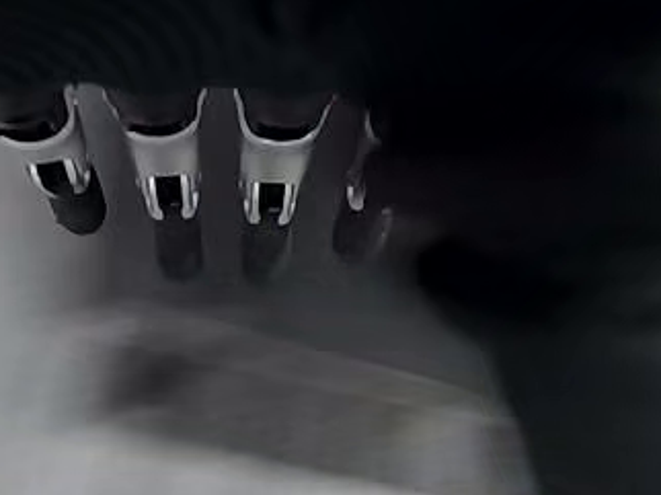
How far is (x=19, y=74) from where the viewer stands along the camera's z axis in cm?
7.8

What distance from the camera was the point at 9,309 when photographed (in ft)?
2.023

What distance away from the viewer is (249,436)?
0.621 meters

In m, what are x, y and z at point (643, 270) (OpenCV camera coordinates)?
(0.035, 0.003, 0.081)

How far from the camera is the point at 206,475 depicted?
0.588 m

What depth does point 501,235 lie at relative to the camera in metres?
0.087

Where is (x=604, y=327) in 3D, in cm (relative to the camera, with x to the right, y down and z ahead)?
(3.5, 1.1, 8.9)

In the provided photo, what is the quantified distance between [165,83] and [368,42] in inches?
0.92

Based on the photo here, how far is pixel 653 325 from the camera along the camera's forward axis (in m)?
0.088

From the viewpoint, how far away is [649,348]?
0.302 feet

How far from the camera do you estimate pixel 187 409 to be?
24.25 inches

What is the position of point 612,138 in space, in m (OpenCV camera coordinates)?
(0.029, -0.011, 0.076)

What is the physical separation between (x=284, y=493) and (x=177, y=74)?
587mm

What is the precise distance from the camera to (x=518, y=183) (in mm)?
81

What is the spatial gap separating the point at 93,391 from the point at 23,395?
0.067m

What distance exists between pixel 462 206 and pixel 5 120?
0.073 meters
